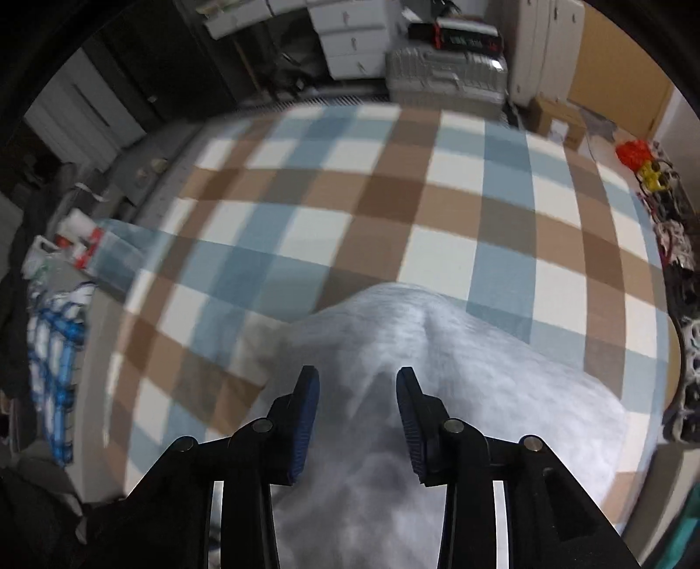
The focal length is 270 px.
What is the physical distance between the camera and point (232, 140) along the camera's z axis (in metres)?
0.356

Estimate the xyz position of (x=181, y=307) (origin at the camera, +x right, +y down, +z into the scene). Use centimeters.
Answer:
(-19.8, 0.5, 25.7)

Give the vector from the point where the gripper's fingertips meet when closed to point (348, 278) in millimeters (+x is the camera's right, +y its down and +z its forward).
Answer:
(-10, -58, 110)

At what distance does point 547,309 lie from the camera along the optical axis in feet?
0.667

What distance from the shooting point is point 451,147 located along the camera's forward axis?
284 mm

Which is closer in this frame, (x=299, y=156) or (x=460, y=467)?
(x=460, y=467)

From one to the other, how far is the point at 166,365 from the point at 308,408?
23.9 centimetres

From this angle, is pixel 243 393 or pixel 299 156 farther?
pixel 299 156

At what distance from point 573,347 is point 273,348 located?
0.271 m

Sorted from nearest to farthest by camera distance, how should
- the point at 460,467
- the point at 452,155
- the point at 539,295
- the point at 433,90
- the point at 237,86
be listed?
1. the point at 460,467
2. the point at 539,295
3. the point at 452,155
4. the point at 433,90
5. the point at 237,86

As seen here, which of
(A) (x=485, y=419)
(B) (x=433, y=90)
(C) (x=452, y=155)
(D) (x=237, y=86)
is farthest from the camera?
(D) (x=237, y=86)

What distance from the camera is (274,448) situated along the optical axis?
72 mm

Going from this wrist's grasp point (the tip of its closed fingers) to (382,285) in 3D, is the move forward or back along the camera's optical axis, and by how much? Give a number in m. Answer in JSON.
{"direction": "forward", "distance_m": 0.093}

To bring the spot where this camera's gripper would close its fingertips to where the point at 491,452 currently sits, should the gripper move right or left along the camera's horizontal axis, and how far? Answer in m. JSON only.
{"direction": "right", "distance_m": 0.042}

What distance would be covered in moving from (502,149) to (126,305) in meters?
0.553

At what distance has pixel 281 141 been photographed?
1.080 feet

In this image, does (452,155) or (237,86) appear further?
(237,86)

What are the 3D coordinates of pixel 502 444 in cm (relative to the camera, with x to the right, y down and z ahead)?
(4.8, 4.7, 7.1)

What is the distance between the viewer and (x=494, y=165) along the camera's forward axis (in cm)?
26.7

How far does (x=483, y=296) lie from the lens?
8.51 inches

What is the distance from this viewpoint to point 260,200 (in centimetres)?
29.1

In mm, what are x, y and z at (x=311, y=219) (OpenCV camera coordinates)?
(-48, -86, 268)

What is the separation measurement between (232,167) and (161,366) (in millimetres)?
283

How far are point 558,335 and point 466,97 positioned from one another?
3.316 feet

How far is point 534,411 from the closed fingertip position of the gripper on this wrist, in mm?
124

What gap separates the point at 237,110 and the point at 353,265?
1841 mm

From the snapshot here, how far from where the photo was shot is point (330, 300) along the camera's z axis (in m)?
0.235
